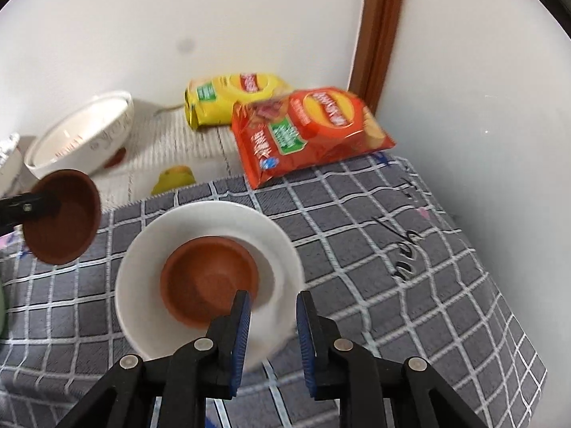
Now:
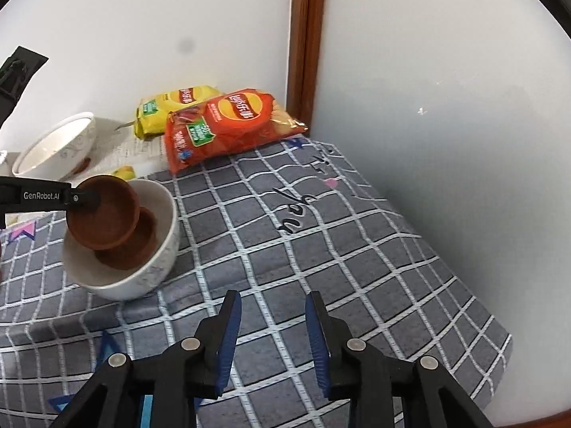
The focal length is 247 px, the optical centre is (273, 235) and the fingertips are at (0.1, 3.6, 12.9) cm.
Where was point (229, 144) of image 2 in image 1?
[320, 155]
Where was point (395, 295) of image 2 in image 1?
[482, 342]
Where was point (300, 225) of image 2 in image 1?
[412, 271]
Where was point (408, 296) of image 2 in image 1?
[491, 343]
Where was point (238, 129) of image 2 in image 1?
[330, 138]
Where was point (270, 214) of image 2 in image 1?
[381, 255]
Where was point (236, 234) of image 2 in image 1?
[348, 278]
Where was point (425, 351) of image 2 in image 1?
[497, 391]
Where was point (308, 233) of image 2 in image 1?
[420, 280]
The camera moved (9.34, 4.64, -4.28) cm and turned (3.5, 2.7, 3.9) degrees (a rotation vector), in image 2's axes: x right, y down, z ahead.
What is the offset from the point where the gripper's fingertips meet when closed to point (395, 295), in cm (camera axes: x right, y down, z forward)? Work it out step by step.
Match in image 1: (482, 342)
Lens distortion: too large to triangulate
Depth by eye ≈ 20.7 cm
Right of the camera ≈ 11.4 cm
Down from the camera ≈ 5.6 cm
From the fingertips = (right, down, depth) − fingertips = (11.4, 5.6, 20.7) − (0.1, 3.6, 12.9) = (11.3, 2.0, 7.8) cm
Would the fingertips close on that exact spot? no
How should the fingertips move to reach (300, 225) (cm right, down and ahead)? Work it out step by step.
Match in image 1: (412, 271)
Lens distortion: too large to triangulate
Depth by eye ≈ 24.5 cm
Right of the camera = (x − centre x) × depth ÷ focal length = (300 − 273) × 24.5 ÷ 247 = 2.7 cm
Down from the camera = (y − centre y) × depth ÷ focal length = (225 − 235) × 24.5 ÷ 247 = -1.0 cm
From the fingertips = (right, down, depth) − fingertips = (2.7, -1.0, 24.5) − (0.1, 3.6, 12.9) = (2.6, -4.6, 11.6) cm
Would the fingertips close on that exact spot? no
